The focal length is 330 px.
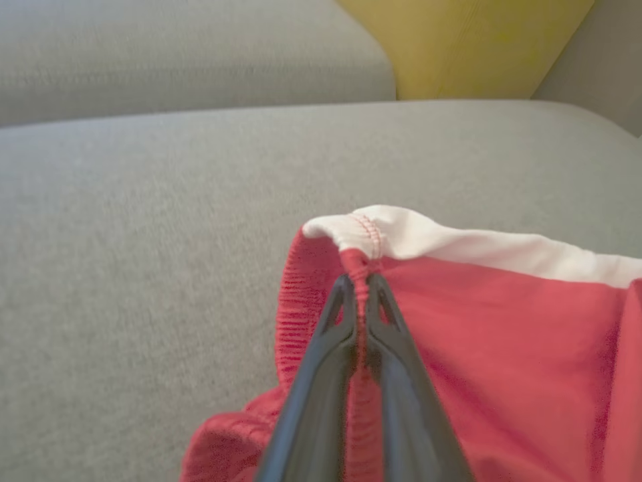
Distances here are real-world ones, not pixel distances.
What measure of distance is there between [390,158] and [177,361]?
0.20 metres

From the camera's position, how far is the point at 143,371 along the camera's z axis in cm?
13.3

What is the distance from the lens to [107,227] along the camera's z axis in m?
0.18

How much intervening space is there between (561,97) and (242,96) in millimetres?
622

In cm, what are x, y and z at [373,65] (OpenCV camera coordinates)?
(8.3, -27.5, 51.5)

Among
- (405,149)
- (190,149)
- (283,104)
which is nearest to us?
(190,149)

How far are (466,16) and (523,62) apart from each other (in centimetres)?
17.2

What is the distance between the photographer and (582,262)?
13.8 centimetres

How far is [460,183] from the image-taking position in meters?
0.25

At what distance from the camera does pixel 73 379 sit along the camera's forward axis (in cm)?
12.8

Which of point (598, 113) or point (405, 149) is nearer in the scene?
point (405, 149)

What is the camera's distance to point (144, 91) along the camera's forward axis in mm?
377

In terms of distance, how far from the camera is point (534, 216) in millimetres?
237

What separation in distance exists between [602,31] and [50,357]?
835mm

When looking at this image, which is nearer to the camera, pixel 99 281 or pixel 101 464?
pixel 101 464

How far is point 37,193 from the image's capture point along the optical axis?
0.616 feet

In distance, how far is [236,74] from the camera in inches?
16.28

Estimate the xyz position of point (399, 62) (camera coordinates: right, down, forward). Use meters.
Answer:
(0.138, -0.312, 0.568)

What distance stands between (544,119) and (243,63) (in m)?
0.39

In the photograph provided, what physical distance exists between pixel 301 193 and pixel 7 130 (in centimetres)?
19.3

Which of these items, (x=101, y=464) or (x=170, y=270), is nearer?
(x=101, y=464)

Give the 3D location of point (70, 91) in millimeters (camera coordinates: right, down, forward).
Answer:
(-249, -149, 350)

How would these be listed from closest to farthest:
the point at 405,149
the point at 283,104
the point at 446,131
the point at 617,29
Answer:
the point at 405,149, the point at 446,131, the point at 283,104, the point at 617,29
